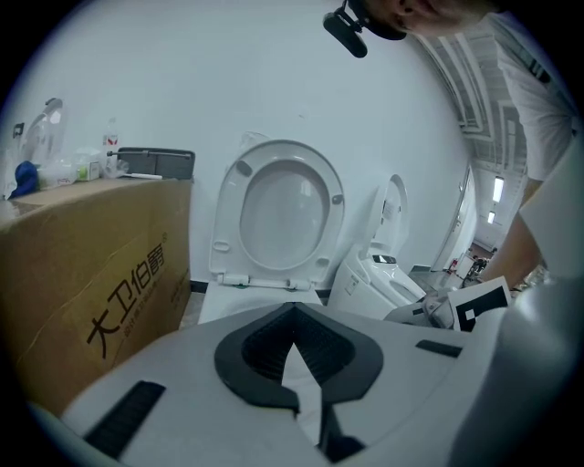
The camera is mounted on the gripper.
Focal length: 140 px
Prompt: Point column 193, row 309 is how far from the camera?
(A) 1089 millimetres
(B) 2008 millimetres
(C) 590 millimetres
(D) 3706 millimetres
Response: (C) 590 millimetres

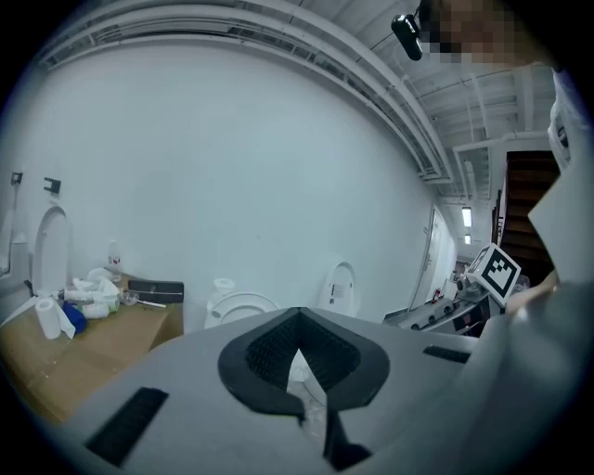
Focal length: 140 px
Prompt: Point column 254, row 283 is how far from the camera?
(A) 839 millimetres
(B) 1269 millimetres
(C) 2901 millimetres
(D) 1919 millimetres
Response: (A) 839 millimetres

